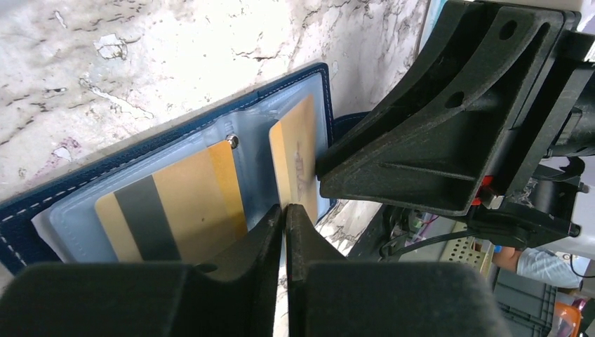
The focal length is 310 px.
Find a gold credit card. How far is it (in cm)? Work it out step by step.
Position in the image: (172, 217)
Edges: (113, 247), (238, 189)
Apparent size = √((238 − 113)² + (247 − 189)²) = 138 px
Real size ≈ 5.4 cm
Distance = focal length × real size ÷ apparent size = 310 × 5.4 ÷ 138 = 12.1 cm
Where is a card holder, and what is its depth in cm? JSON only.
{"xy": [259, 107], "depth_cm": 14.0}
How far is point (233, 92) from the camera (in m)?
0.13
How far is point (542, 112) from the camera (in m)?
0.14
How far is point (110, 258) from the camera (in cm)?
9.7
